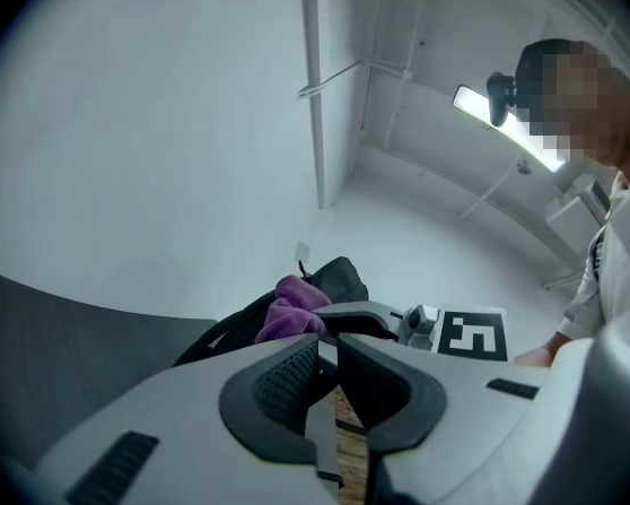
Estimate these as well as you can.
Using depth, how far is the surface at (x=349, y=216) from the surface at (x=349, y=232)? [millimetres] 220 millimeters.
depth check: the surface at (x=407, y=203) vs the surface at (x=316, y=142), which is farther The surface at (x=407, y=203).
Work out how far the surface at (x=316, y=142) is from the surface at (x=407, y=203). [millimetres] 1544 millimeters.
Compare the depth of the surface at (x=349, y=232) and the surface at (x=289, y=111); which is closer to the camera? The surface at (x=289, y=111).
